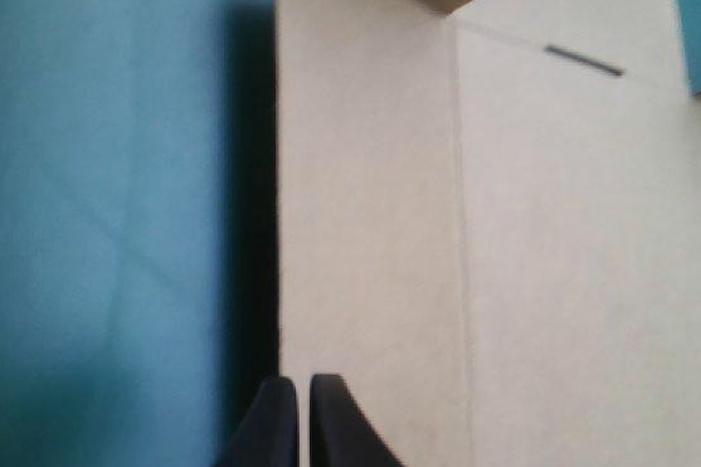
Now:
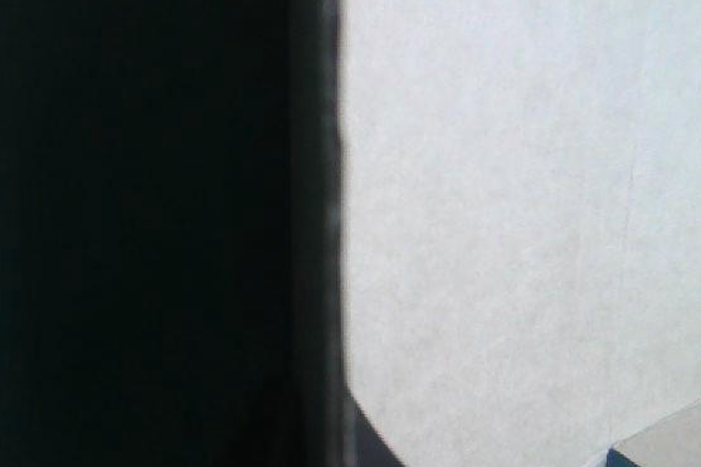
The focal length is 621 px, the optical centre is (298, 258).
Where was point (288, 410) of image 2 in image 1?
on the gripper
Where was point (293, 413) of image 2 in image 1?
on the gripper
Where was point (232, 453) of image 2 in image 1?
on the gripper
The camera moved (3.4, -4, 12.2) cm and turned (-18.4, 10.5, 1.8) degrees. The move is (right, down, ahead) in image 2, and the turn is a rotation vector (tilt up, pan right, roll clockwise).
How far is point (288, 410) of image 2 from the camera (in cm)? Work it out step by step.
Match in image 1: it moves with the camera, so can't triangulate
Depth by eye ≈ 10.0 cm
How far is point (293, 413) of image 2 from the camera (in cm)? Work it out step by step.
Match in image 1: it moves with the camera, so can't triangulate
Depth by eye ≈ 10.2 cm
